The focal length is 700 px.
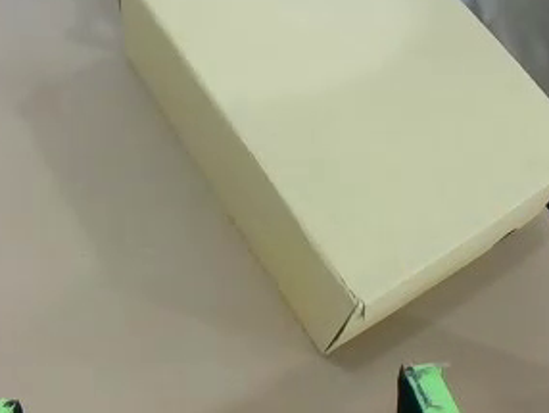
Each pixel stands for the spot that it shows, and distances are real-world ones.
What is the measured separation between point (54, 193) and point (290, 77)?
8.70 inches

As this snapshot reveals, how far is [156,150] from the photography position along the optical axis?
22.09 inches

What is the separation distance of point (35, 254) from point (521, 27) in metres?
0.46

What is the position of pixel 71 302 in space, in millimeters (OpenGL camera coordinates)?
(-151, -74, -510)

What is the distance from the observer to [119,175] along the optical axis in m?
0.55

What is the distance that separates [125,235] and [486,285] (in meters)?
0.29

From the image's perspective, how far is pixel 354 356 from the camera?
0.49 m

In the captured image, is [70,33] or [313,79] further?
[70,33]

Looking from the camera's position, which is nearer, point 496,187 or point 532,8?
point 496,187

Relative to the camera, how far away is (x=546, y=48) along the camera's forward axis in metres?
0.57

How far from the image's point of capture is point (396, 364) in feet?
1.60

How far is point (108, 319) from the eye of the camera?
19.82 inches

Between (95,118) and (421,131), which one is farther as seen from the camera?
(95,118)

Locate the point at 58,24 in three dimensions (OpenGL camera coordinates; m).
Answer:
(-0.202, 0.172, -0.622)

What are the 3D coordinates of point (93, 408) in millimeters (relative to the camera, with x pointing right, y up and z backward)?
(-127, -146, -477)

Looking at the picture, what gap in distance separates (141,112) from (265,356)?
0.757 ft

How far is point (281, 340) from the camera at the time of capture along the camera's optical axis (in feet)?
1.62

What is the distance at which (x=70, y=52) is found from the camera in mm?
608

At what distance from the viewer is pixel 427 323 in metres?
0.51

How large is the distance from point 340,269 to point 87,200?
236 mm

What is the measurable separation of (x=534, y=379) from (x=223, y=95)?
0.32 metres
